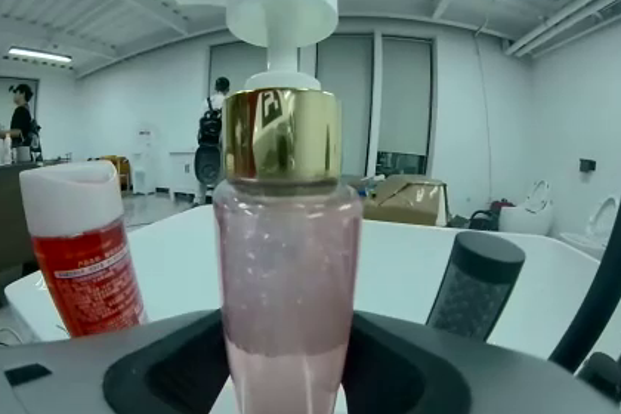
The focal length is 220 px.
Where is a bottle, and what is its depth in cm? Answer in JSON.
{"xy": [287, 216], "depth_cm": 6.6}
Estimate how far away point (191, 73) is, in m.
3.539
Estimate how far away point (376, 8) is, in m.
2.356
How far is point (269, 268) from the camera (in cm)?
6.7
